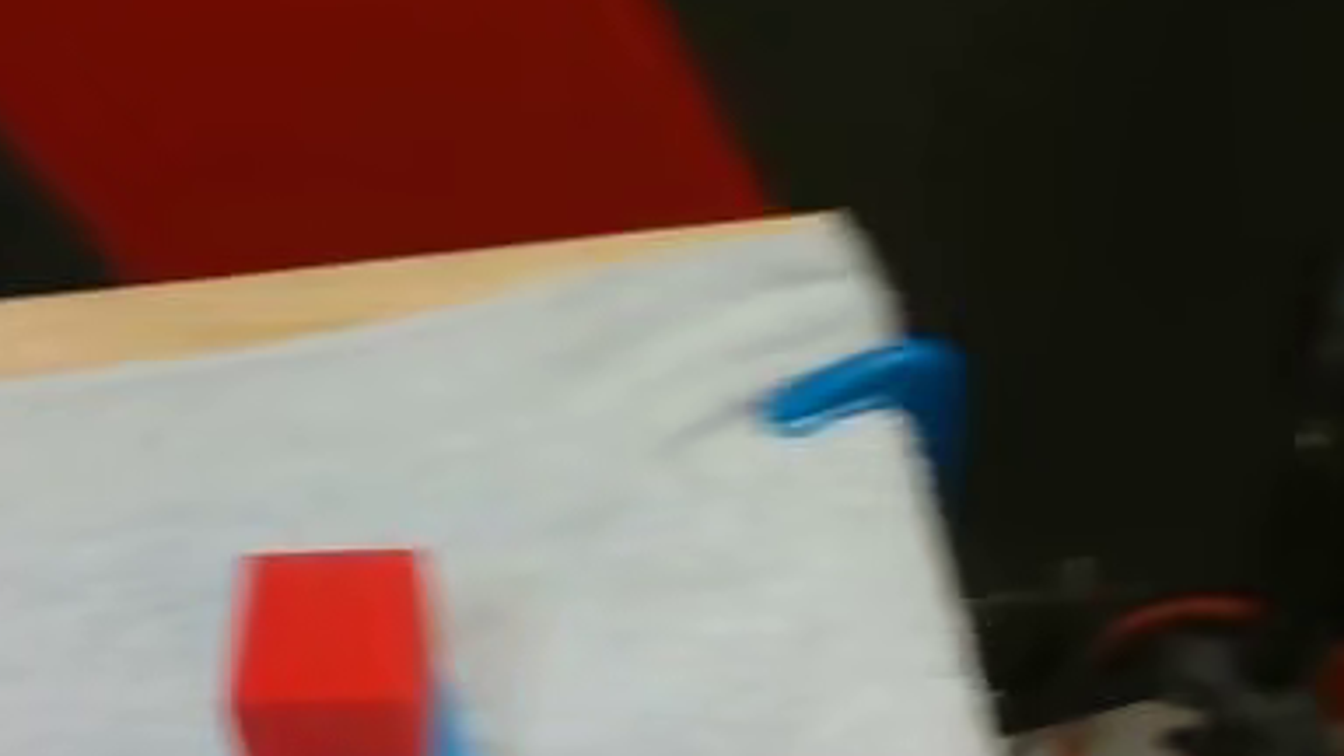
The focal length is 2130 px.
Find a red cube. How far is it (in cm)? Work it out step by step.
Position in the image: (334, 628)
Edges: (232, 673), (428, 673)
Apparent size = 428 - 232 = 196 px
True size ~ 4.1 cm
Depth = focal length * true size / apparent size = 2130 * 4.1 / 196 = 44.6 cm
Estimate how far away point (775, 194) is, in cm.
106.3
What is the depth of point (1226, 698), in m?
1.014
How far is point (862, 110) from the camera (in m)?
1.023
